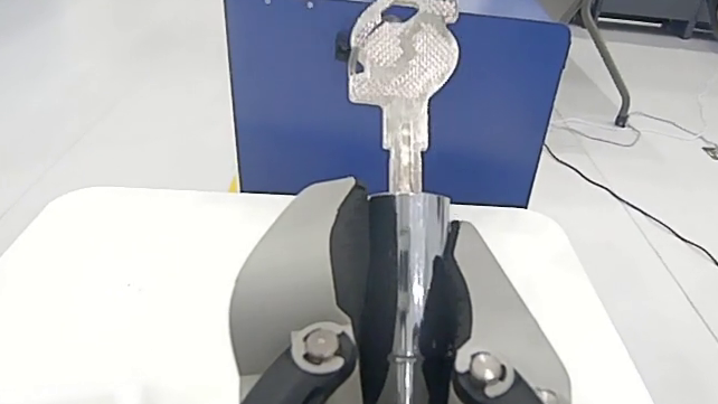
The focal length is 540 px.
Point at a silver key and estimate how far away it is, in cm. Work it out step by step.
Pixel: (398, 65)
Edge pixels: (349, 91), (436, 91)
Span in pixels = 436 − 349 = 87 px
True span ≈ 2.1 cm
Depth = focal length × true span / span in pixels = 540 × 2.1 / 87 = 13.0 cm
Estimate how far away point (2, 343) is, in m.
0.421
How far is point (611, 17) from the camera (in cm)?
407.7
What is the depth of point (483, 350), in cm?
9.0
